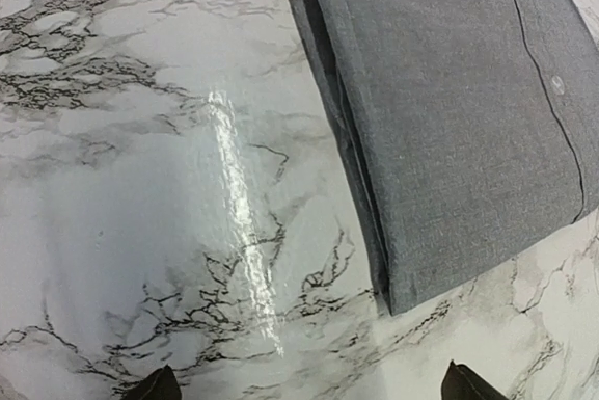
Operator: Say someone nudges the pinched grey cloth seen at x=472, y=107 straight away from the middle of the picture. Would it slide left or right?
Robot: right
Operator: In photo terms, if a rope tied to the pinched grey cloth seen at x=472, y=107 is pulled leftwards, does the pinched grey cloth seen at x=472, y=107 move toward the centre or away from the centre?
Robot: toward the centre
